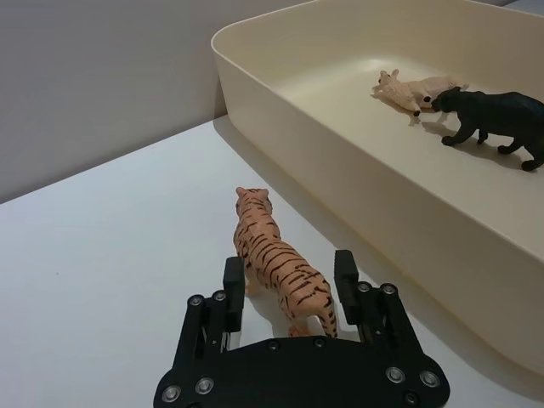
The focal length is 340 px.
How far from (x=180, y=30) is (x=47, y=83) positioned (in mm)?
103

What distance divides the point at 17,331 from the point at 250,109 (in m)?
0.197

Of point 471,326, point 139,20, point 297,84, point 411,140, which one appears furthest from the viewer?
point 297,84

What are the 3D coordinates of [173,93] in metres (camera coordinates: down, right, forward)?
(-0.091, -0.086, 0.288)

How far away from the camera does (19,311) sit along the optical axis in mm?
185

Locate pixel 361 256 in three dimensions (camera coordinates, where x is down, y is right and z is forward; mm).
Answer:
(37, 57, 215)

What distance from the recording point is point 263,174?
0.889ft

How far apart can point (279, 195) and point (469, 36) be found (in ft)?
0.805

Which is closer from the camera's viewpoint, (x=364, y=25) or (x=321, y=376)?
(x=321, y=376)

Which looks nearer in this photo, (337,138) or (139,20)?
(337,138)

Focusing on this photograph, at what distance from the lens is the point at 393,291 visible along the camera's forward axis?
15.0 cm

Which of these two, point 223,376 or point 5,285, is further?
point 5,285

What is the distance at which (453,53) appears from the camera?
0.332 meters

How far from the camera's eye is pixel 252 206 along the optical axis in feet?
0.613

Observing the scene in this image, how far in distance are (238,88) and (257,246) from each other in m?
0.135

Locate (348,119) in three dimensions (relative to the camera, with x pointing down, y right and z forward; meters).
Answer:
(-0.073, 0.069, 0.308)

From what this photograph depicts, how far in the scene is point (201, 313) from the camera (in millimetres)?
144

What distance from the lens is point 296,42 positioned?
320mm

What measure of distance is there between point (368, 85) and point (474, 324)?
261 millimetres

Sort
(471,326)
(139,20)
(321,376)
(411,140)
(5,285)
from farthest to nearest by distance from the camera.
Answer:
(411,140) > (139,20) > (5,285) > (471,326) > (321,376)

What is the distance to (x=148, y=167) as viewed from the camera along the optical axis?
0.907ft

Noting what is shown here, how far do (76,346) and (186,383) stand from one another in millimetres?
106

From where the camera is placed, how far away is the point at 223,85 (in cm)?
27.6
